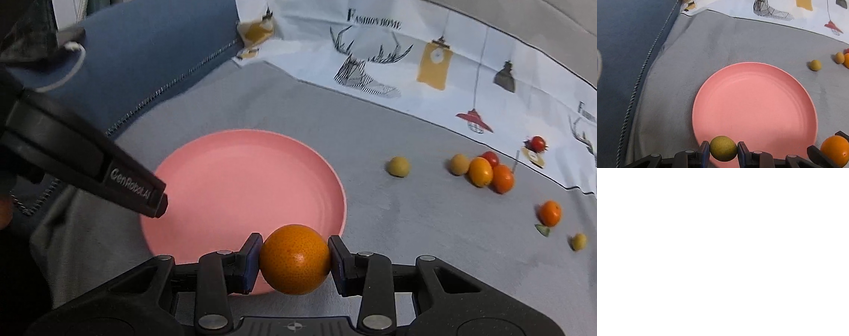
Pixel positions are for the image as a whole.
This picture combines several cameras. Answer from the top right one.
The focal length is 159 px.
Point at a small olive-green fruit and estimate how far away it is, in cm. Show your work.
Position in the image: (724, 148)
Edge pixels: (723, 135), (724, 161)
Size in pixels = √((724 - 723)² + (161 - 135)²) = 26 px
Actual size ≈ 2.3 cm
Distance = focal length × actual size / size in pixels = 159 × 2.3 / 26 = 14.1 cm
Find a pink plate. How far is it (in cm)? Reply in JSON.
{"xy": [755, 100], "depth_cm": 26.0}
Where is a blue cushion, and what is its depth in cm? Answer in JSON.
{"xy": [612, 60], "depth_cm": 17.1}
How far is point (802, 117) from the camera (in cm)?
24.4
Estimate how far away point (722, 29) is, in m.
0.347
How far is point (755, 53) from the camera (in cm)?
31.9
